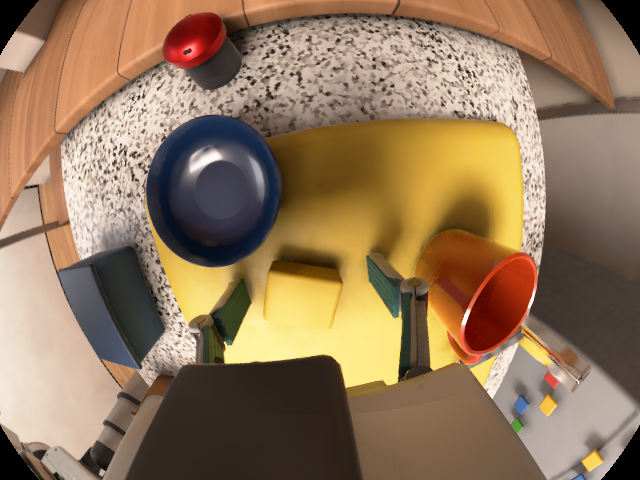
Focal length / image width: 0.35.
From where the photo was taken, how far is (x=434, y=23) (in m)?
0.145

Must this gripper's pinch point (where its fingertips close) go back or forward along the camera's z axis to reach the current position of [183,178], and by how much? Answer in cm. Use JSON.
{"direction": "back", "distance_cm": 2.5}

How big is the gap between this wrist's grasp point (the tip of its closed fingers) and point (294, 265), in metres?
0.020

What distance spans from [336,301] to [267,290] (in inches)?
2.00

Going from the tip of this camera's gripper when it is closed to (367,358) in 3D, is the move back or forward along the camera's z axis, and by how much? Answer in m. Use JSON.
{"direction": "forward", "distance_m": 0.040}

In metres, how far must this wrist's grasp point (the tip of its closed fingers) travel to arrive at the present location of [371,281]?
0.052

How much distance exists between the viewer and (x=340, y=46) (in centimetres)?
15.6

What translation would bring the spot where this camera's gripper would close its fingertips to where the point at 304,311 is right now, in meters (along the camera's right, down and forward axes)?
(-0.001, 0.016, -0.009)

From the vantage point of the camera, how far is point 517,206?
0.175 meters

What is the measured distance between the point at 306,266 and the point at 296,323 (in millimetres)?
45

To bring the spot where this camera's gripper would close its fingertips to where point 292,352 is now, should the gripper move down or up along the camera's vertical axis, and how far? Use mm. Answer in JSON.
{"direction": "down", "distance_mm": 75}

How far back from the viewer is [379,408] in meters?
0.038

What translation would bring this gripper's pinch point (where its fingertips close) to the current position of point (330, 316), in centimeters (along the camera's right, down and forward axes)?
(1.8, 2.1, -0.7)

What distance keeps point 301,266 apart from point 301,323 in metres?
0.044

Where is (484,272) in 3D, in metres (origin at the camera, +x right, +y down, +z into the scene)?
(0.096, 0.019, 0.104)

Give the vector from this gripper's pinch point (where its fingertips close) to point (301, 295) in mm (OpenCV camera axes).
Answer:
(-3, 3, -13)

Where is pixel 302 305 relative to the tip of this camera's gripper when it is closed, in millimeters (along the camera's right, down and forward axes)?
(-2, 11, -11)

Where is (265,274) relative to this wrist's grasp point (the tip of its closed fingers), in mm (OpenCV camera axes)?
(-34, -9, 9)

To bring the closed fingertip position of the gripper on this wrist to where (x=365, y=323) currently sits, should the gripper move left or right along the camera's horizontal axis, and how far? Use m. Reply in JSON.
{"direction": "right", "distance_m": 0.053}

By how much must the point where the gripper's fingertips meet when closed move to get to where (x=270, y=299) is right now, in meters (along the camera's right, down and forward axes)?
(-0.025, 0.006, -0.013)
